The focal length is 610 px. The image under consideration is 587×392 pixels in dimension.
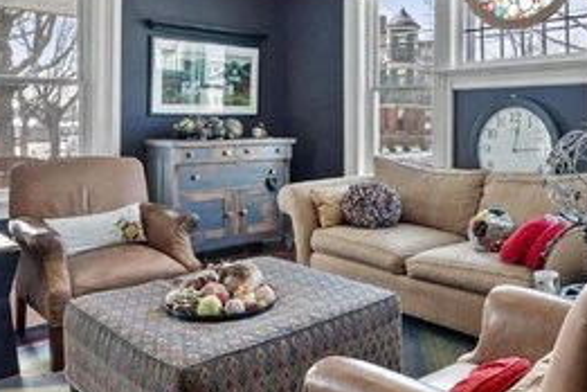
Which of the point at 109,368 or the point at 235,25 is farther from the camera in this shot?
the point at 235,25

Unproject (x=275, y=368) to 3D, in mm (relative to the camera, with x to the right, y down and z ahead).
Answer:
(-35, 534, 2066)

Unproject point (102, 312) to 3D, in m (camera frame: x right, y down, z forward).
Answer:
(-0.64, 0.39, 2.38)

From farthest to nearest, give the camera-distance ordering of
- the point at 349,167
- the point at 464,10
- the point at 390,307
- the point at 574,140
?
the point at 349,167
the point at 464,10
the point at 390,307
the point at 574,140

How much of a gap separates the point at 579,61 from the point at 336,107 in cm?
227

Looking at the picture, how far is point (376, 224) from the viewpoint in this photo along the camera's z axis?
12.5 feet

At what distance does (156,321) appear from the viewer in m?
2.27

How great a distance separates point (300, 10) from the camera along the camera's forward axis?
551 cm

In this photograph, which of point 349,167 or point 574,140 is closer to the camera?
point 574,140

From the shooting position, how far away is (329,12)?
519cm

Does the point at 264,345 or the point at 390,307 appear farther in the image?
the point at 390,307

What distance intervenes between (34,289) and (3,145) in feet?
5.69

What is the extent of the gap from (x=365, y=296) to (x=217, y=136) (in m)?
3.01

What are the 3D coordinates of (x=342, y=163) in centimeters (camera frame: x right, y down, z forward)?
(45, -29, 517)

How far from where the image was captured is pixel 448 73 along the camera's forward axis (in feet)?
13.8

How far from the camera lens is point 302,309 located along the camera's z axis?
2.32 meters

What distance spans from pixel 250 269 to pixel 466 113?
7.64ft

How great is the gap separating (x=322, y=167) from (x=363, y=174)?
0.48m

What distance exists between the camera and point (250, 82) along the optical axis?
561 cm

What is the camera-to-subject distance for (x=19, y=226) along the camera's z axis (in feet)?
11.0

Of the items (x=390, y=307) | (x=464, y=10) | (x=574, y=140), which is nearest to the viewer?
(x=574, y=140)

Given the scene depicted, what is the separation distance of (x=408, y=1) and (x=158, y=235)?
8.49ft

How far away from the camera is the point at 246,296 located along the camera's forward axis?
233cm
